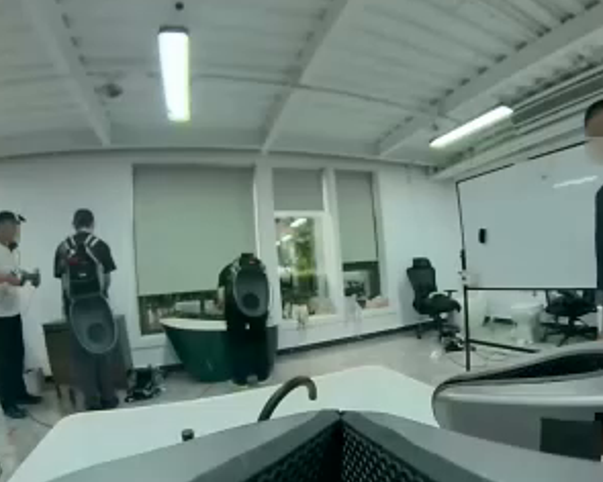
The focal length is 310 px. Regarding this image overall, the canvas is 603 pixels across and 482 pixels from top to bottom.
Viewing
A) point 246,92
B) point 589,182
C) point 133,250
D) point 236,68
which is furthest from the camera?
point 133,250

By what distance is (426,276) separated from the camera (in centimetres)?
427.1

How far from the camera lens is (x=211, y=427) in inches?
38.57

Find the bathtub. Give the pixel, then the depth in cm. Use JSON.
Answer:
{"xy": [201, 352], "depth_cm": 300.7}

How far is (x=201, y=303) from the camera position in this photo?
12.610ft

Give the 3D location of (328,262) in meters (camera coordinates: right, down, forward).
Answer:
(0.374, 0.303, 4.342)

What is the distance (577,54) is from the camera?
1.967 meters

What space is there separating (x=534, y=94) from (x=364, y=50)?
2.108m

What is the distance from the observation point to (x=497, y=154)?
12.644 feet

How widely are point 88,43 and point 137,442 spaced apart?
2613mm

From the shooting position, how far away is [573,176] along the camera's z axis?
1.448 metres

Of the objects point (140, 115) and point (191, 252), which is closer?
point (140, 115)

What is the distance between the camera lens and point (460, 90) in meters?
2.839

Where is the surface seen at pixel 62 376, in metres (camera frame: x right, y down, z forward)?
(-2.436, 1.310, 2.568)

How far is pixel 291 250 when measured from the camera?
13.846 ft

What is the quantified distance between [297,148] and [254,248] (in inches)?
56.87

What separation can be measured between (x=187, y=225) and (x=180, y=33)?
8.240ft

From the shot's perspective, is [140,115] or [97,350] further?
[140,115]
